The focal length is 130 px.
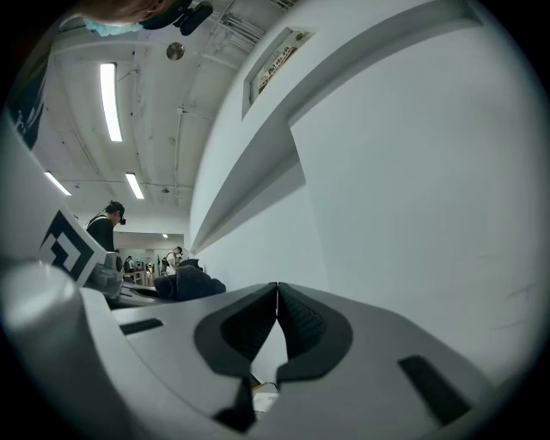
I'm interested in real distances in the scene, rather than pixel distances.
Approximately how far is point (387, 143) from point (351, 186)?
90mm

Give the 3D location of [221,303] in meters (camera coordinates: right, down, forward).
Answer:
(-0.033, 0.049, 0.065)

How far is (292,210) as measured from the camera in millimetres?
463

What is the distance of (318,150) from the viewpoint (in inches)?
9.73

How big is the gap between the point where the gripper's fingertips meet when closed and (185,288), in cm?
10.2

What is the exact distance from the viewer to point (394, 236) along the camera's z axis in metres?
0.143

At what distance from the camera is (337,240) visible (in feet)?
0.696

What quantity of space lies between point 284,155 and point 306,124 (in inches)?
8.45

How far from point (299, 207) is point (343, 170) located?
238mm

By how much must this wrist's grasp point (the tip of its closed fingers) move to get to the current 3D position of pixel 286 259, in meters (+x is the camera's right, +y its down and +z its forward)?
(0.044, 0.099, 0.374)

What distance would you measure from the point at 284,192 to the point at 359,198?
0.343 metres

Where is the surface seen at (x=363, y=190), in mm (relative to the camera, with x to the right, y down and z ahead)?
(136, -47, 181)

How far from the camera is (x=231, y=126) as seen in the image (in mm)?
615

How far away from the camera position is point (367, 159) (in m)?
0.173

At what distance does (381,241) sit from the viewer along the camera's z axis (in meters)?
0.156

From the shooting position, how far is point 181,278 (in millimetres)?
126

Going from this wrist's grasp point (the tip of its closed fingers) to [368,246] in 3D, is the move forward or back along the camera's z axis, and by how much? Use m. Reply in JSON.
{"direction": "forward", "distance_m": 0.064}

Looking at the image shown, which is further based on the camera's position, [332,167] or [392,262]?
[332,167]

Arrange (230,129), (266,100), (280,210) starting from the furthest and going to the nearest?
(230,129) > (280,210) > (266,100)

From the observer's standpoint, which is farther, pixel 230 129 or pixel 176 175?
pixel 176 175

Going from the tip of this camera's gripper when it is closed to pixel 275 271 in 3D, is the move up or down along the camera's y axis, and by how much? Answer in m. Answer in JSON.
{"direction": "down", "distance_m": 0.168}

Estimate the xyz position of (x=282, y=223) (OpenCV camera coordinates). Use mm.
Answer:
(21, 11, 506)

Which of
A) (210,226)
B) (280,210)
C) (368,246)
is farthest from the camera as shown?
(210,226)

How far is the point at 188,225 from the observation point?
4.326 meters

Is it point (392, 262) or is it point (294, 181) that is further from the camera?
point (294, 181)

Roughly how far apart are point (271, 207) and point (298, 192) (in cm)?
16.1

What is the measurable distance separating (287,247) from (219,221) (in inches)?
37.10
